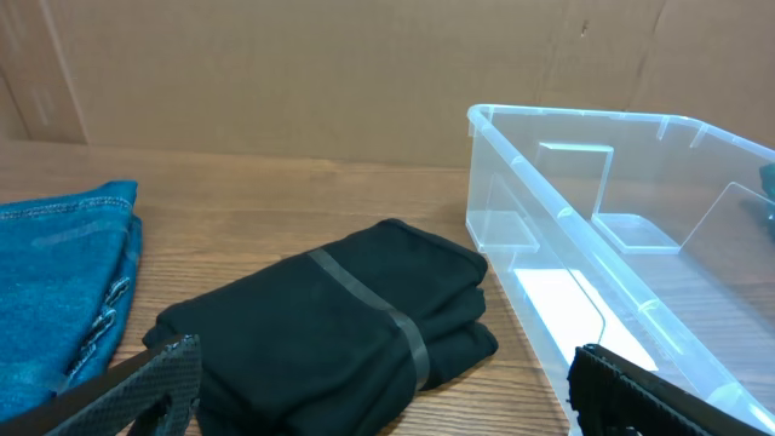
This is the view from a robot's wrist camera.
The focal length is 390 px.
Distance the end effector must still advance to draw even with the blue fabric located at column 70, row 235, in m? Return JSON. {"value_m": 0.216}
Determine the left-right offset of the blue fabric from the fingertips. (in m) Return JSON. Count right as positive. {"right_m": -0.266}
